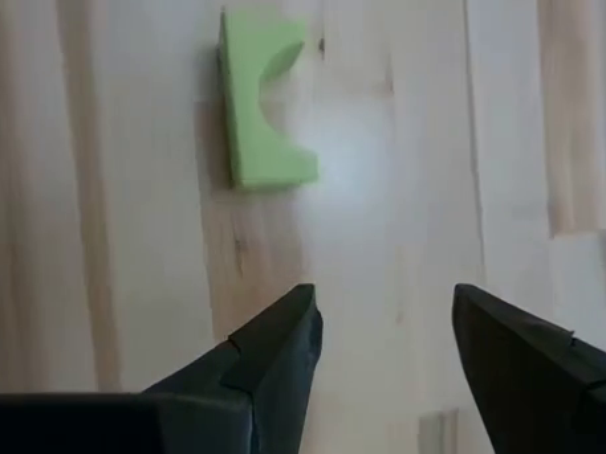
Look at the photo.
Measured from the camera, the light-green arch block at (245, 106) is 15.2 centimetres away.
How much farther the spot at pixel (240, 85) is than the spot at pixel (249, 410) from the camera: 9.0 centimetres.
Measured from the camera, the spot at pixel (77, 264) is 16.8 centimetres away.
